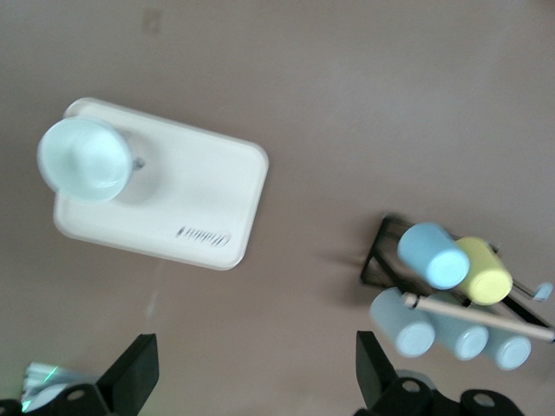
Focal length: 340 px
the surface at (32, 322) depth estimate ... 600 millimetres
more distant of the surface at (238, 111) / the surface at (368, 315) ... The surface at (368, 315)
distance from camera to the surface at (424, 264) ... 450 millimetres
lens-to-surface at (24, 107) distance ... 493 millimetres
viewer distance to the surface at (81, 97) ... 494 millimetres
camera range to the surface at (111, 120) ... 505 millimetres
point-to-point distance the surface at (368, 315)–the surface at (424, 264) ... 240 millimetres
